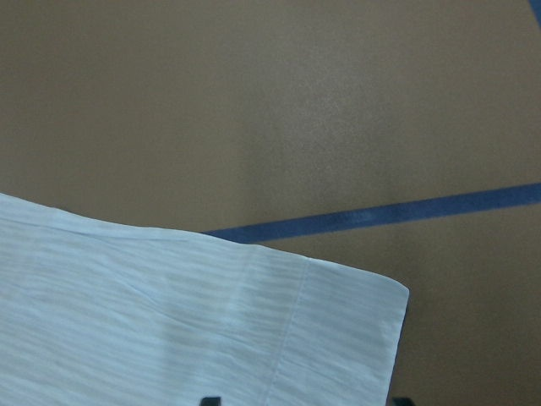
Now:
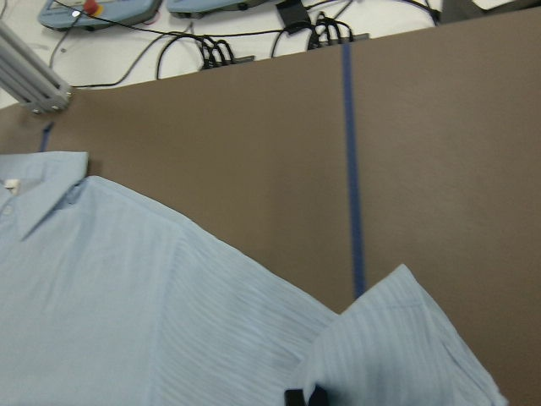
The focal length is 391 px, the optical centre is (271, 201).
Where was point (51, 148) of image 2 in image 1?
out of view
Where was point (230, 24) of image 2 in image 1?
out of view
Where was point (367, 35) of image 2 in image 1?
out of view
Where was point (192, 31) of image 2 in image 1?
out of view
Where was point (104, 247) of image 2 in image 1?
out of view
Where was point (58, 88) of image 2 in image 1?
out of view
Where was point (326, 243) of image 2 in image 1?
out of view
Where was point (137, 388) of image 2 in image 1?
out of view
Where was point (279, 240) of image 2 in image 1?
out of view
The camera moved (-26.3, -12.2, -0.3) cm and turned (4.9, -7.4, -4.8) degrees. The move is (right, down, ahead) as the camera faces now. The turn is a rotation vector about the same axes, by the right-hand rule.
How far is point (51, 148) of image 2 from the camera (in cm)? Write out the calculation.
Same point in image 1: out of view, so can't triangulate
Depth by eye ≈ 51.1 cm
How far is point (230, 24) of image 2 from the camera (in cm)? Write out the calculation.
Same point in image 1: out of view, so can't triangulate
Depth by eye ≈ 68.3 cm
